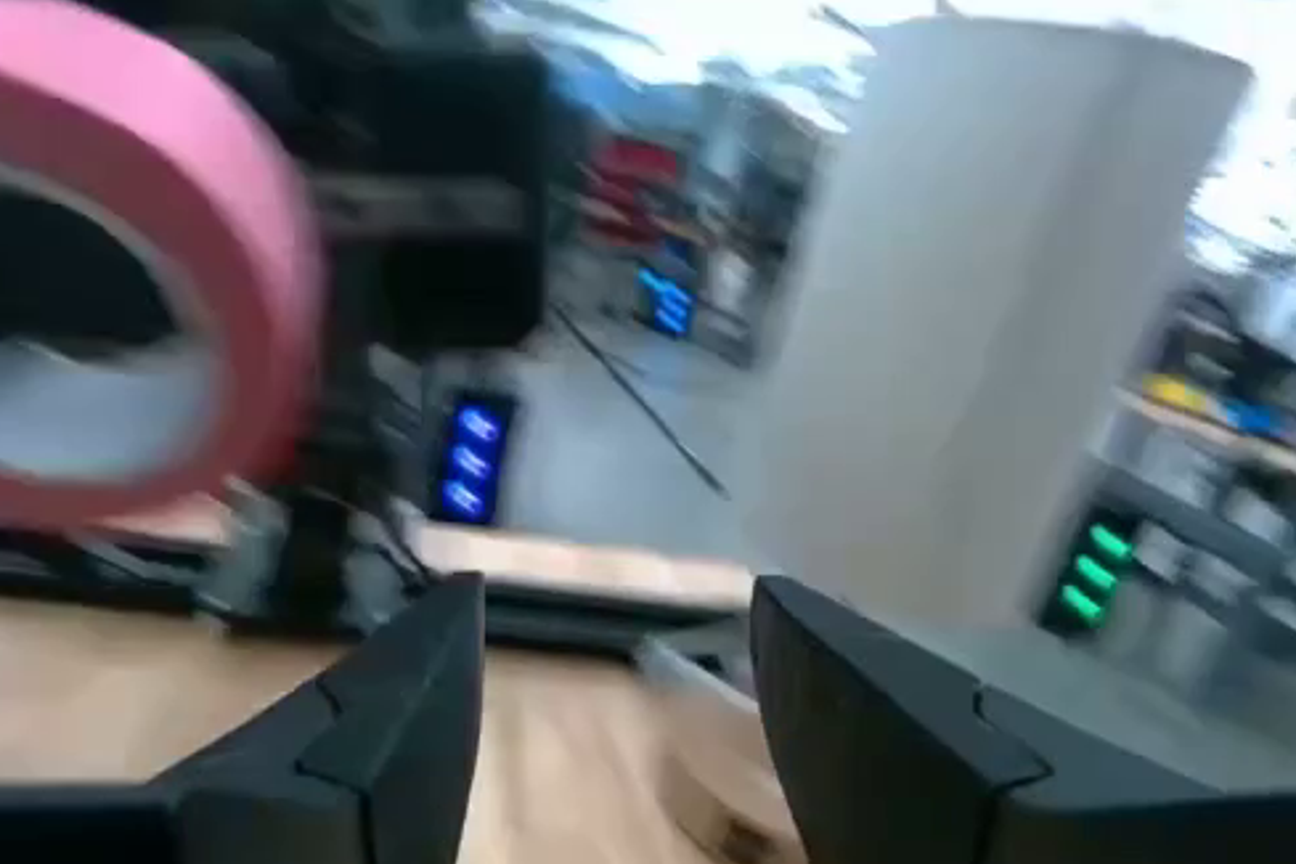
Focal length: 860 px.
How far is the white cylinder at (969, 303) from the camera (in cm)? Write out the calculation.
Actual size ≈ 14.7 cm
Edge pixels: (799, 235), (1124, 365)
Apparent size = sqrt((1124 - 799)^2 + (365 - 235)^2) = 350 px
Distance = focal length * actual size / apparent size = 860 * 14.7 / 350 = 36.1 cm
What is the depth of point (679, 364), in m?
5.099
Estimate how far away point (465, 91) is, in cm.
17.3
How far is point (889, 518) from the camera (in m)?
0.374
